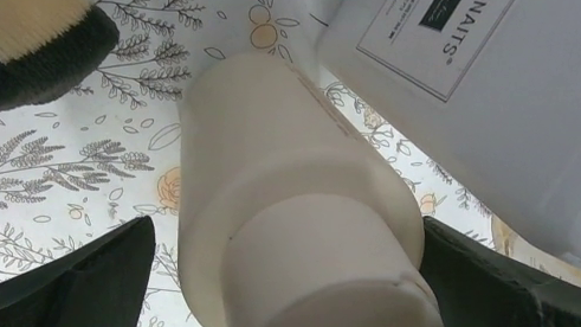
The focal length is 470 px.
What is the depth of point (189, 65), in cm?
21.6
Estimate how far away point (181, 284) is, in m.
0.12
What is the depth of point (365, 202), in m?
0.11
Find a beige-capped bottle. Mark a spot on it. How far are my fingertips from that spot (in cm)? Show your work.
Where the fingertips would meet: pixel (283, 225), depth ≈ 14.9 cm
Beige-capped bottle: pixel (301, 230), depth ≈ 9.9 cm
Ahead = object depth - fingertip depth = 9.9 - 14.9 = -5.0 cm
Right of the fingertips ≈ 0.4 cm
Down from the fingertips ≈ -0.5 cm
Distance = sqrt(ahead^2 + right^2 + down^2) = sqrt((-5.0)^2 + 0.4^2 + (-0.5)^2) = 5.0 cm
